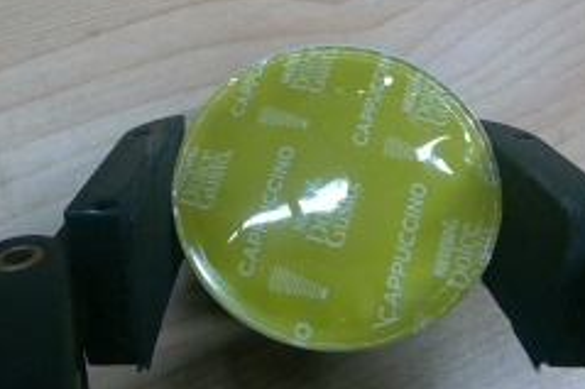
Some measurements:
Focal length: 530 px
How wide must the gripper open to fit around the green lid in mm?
47
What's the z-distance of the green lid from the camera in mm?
75
